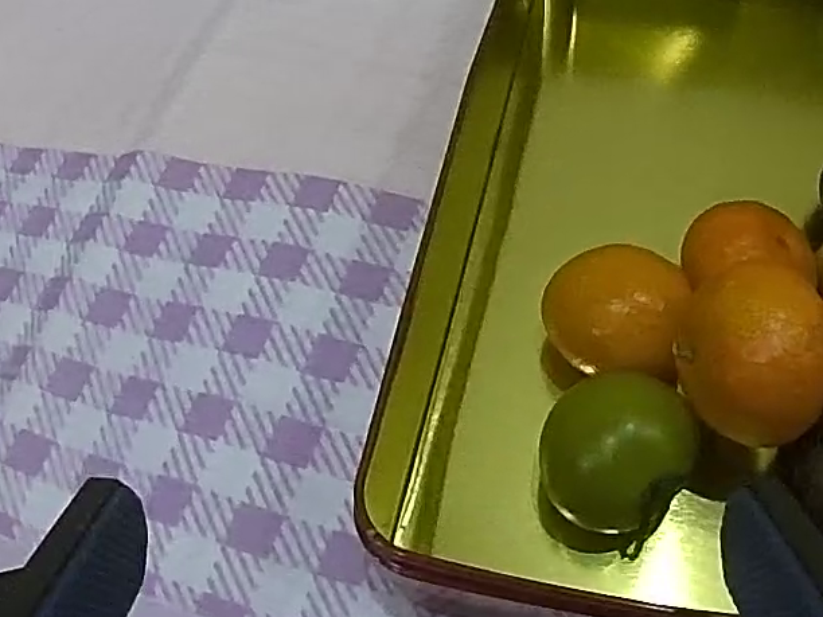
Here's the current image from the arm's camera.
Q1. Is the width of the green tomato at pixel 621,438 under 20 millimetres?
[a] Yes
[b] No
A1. b

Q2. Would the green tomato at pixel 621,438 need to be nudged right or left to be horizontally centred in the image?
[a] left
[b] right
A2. a

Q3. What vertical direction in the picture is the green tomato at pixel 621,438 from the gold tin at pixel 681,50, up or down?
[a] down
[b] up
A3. a

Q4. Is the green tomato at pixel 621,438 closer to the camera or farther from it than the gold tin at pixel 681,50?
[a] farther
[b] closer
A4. b

